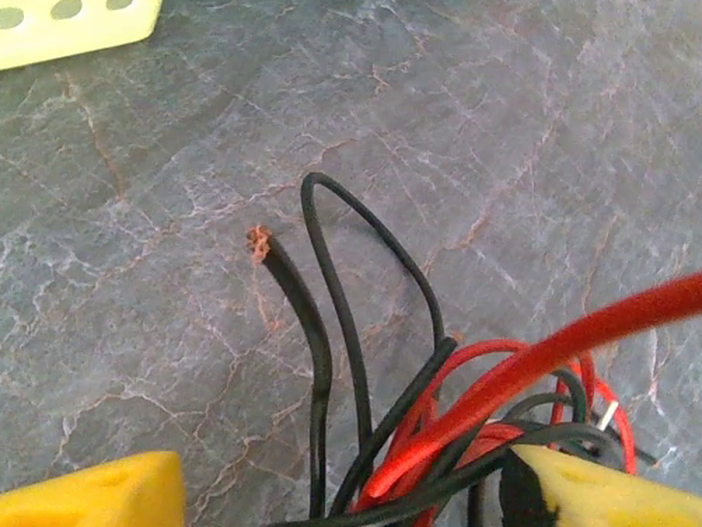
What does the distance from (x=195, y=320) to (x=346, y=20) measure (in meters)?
0.135

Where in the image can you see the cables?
[479,405]

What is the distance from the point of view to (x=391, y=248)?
18.6 cm

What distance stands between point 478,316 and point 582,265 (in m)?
0.062

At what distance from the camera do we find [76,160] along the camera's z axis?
0.149 metres

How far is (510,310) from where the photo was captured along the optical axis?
201 mm

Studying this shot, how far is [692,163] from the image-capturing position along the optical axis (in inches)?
11.60

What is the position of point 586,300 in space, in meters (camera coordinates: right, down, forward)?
(0.093, 0.015, 0.221)

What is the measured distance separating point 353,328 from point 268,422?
3.5 centimetres

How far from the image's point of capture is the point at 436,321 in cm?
18.1

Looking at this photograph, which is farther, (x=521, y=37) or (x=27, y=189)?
(x=521, y=37)

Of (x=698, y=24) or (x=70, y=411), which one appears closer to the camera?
(x=70, y=411)

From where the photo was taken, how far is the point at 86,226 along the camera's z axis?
0.472ft

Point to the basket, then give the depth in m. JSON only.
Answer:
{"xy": [17, 14], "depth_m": 0.129}

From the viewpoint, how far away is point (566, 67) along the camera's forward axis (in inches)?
10.72

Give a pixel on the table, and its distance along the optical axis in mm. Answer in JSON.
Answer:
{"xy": [563, 119], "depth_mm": 257}

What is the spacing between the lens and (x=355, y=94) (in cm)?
20.4

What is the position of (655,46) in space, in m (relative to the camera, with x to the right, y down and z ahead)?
(0.174, -0.124, 0.322)

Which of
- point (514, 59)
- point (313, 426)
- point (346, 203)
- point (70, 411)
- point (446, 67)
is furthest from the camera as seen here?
point (514, 59)

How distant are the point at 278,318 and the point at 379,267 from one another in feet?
0.132
